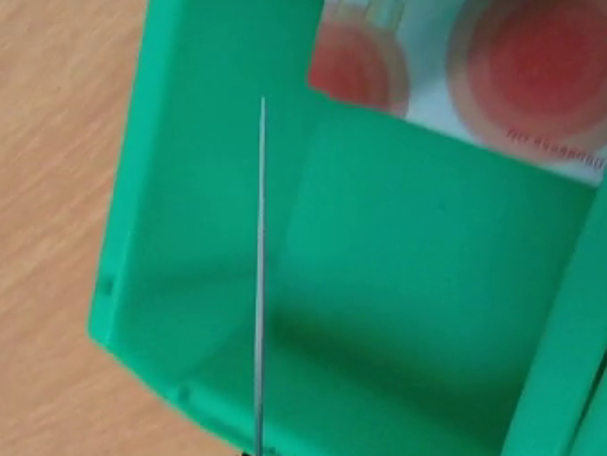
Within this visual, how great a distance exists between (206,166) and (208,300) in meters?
0.04

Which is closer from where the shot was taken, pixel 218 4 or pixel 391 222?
pixel 218 4

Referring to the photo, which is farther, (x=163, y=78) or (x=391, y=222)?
(x=391, y=222)

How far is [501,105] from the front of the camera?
0.628ft

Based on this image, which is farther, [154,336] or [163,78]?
[154,336]

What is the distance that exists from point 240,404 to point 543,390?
0.11 meters

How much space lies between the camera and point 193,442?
27.6 centimetres

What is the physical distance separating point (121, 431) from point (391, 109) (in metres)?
0.18

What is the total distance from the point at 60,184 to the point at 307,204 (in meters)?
0.13

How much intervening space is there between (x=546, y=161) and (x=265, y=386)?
107 millimetres

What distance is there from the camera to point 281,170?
0.23 meters

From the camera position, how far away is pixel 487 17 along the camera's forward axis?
7.51 inches

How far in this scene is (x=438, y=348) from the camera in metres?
0.22

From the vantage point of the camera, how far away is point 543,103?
0.611 ft

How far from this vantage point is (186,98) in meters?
0.18

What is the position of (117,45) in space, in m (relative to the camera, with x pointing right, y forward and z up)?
(-0.074, 0.280, 0.072)

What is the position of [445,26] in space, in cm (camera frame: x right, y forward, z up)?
(3.8, 19.6, 5.5)

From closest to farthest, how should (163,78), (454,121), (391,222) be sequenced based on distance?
(163,78) → (454,121) → (391,222)

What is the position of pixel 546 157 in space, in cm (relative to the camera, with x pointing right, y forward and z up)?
(6.2, 18.7, 1.8)

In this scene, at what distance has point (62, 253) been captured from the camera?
1.003ft

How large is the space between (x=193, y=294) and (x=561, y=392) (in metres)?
0.11

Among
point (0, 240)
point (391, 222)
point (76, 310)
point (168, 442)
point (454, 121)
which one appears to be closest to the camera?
point (454, 121)

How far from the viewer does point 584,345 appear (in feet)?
0.41
